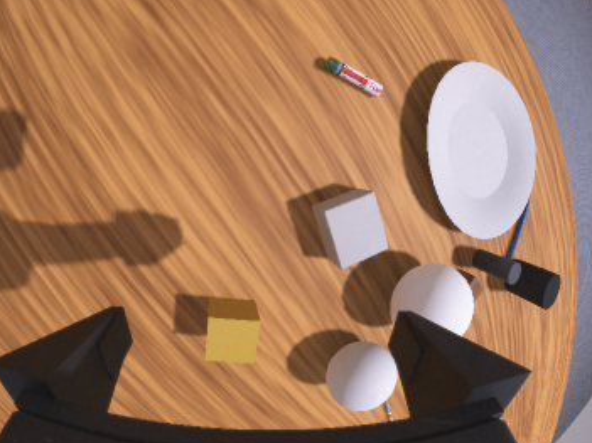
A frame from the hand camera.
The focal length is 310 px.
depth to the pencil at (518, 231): 10.5 inches
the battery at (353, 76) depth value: 7.7 inches
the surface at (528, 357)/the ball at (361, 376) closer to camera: the ball at (361, 376)
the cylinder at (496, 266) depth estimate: 9.1 inches
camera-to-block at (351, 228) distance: 7.6 inches
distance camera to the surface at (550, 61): 41.2 inches
